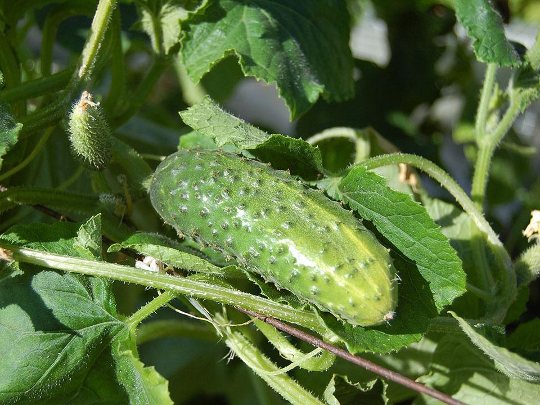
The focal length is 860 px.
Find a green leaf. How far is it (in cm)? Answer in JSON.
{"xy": [406, 232], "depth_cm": 31.5}
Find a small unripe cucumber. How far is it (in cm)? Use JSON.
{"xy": [278, 232], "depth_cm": 30.3}
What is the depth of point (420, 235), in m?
0.31
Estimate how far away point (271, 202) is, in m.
0.31
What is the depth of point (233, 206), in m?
0.31
